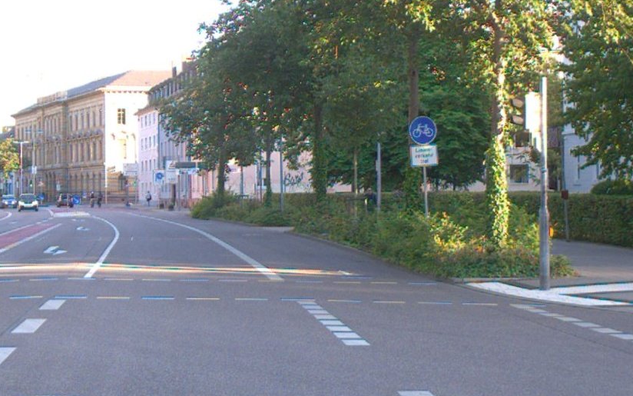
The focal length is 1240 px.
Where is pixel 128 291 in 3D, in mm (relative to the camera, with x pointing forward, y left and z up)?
(19313, 2945, -1400)

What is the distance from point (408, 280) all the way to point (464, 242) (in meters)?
1.72

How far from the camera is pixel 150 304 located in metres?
17.3

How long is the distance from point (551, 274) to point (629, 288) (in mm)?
1267

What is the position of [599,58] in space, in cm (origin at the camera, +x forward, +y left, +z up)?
(3541, -794, 373)

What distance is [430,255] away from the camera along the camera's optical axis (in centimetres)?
2515

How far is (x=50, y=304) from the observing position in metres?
17.0

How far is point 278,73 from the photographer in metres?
45.0

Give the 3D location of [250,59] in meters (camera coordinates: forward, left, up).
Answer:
(45.98, 2.49, 4.90)

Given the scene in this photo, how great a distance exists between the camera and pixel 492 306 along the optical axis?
17.7 m

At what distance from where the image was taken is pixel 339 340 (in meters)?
13.0

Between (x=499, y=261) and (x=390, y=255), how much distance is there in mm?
6432

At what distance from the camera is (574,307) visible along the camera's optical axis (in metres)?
17.9

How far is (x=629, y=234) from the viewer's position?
31.6 meters

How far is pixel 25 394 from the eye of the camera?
9155 millimetres
